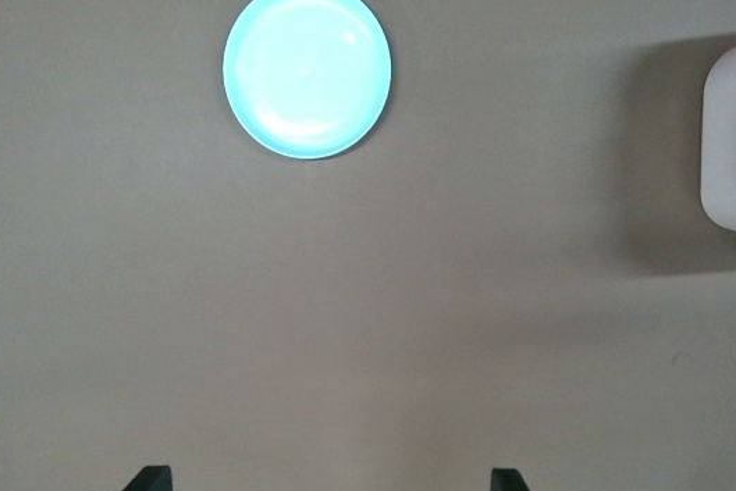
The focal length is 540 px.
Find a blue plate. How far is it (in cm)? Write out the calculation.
Location: (306, 52)
Opposite edges: (223, 69), (390, 69)
Size in pixels = 390 − 223 = 167 px
True size ≈ 18.4 cm
Depth = focal length × true size ÷ size in pixels = 540 × 18.4 ÷ 167 = 59.5 cm
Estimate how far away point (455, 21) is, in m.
0.58
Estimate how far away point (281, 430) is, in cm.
69.7
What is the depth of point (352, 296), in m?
0.66
